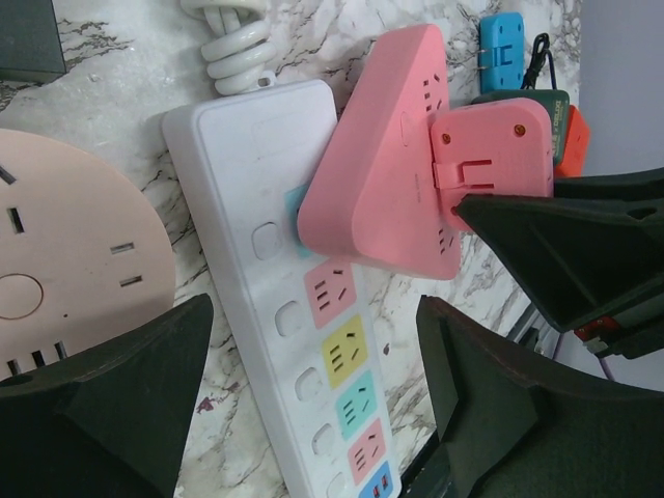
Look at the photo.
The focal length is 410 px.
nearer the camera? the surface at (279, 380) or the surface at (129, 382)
The surface at (129, 382).

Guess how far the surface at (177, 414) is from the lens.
11.6 centimetres.

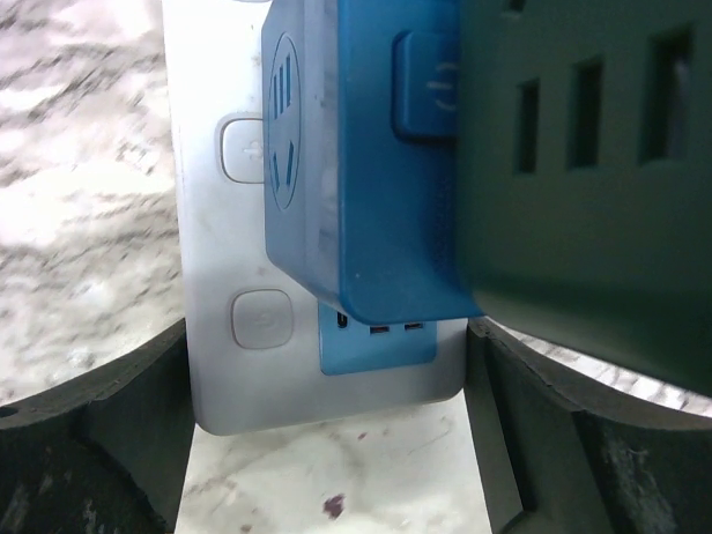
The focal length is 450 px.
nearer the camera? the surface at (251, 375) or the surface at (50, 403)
The surface at (50, 403).

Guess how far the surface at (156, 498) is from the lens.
10.4 centimetres.

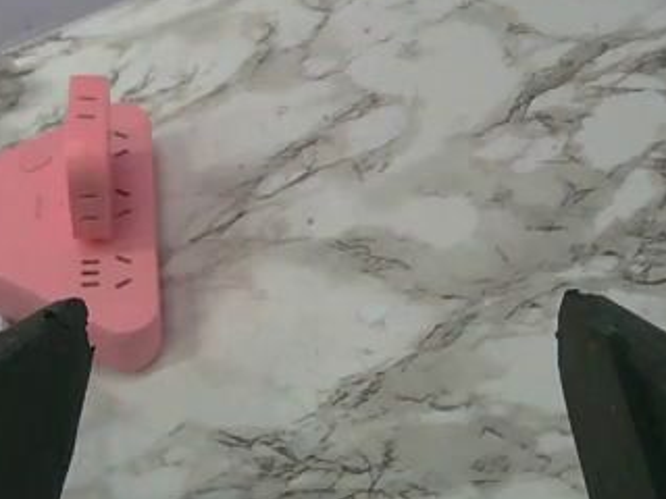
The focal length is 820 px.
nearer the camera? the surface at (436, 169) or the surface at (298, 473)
The surface at (298, 473).

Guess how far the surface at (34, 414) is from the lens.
12.7 centimetres.

